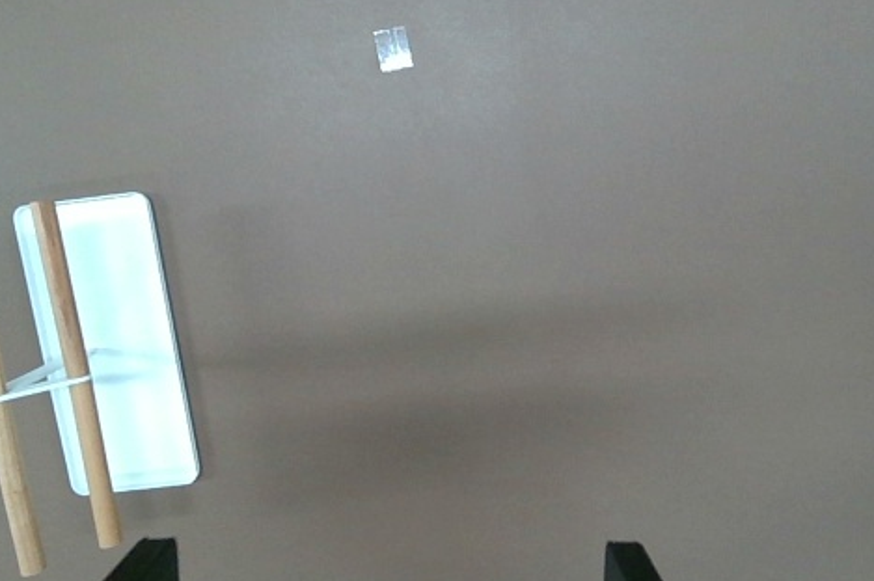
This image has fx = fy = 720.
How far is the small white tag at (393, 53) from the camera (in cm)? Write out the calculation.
Actual size ~ 3.3 cm
Endpoints: (388, 28), (397, 71)
Apparent size = sqrt((397 - 388)**2 + (71 - 28)**2) = 44 px
Distance = focal length * actual size / apparent size = 720 * 3.3 / 44 = 54.0 cm
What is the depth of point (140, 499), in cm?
59.5
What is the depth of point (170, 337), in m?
0.569
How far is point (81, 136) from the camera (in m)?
0.548
